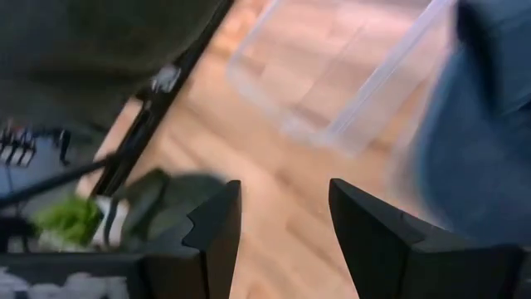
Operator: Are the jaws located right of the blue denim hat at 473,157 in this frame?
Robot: nope
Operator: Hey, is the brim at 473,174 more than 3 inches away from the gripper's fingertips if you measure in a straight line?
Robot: yep
